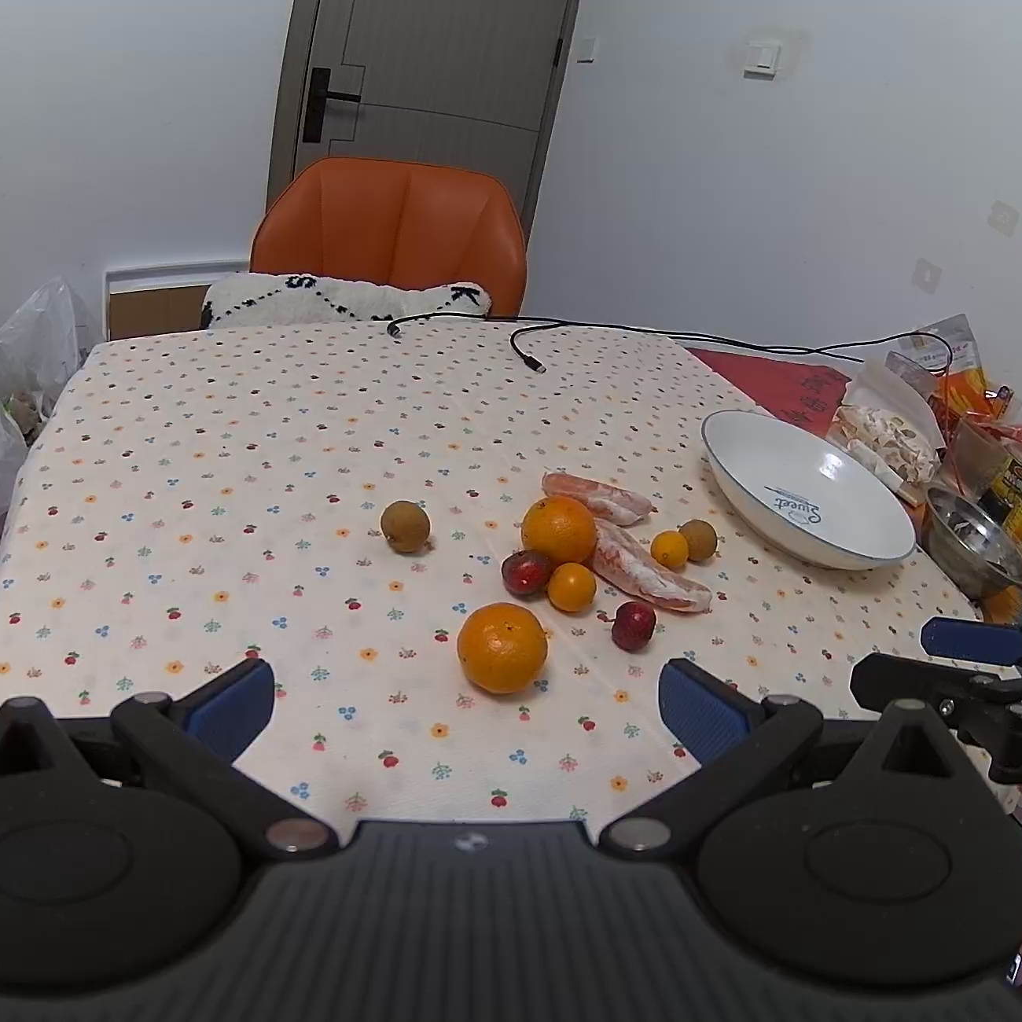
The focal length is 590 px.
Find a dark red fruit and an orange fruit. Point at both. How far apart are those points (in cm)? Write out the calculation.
Dark red fruit: at (634, 619), depth ≈ 28.0 cm
Orange fruit: at (503, 647), depth ≈ 24.1 cm
Gap in the image plane ≈ 6.7 cm
Depth gap = 28.0 - 24.1 = 3.9 cm
Distance = sqrt(gap in the image plane^2 + depth gap^2) = sqrt(6.7^2 + 3.9^2) = 7.8 cm
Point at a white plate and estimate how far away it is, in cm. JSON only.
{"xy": [787, 480], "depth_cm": 46.7}
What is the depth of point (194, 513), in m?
0.313
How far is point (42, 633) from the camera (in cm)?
22.3
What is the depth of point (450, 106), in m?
1.455
